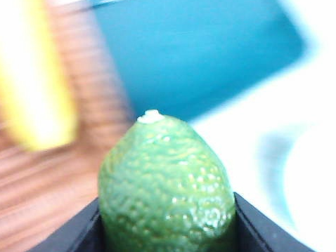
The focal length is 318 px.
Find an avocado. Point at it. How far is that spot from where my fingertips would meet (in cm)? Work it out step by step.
Where the fingertips would meet: at (172, 202), depth ≈ 12.3 cm
Avocado: at (166, 204), depth ≈ 9.7 cm
Ahead = object depth - fingertip depth = 9.7 - 12.3 = -2.6 cm
Right of the fingertips ≈ -0.2 cm
Down from the fingertips ≈ -0.6 cm
Total distance = sqrt(ahead^2 + right^2 + down^2) = sqrt((-2.6)^2 + (-0.2)^2 + (-0.6)^2) = 2.7 cm
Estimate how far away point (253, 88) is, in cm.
34.7
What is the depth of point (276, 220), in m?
0.313
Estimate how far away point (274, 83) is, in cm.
35.4
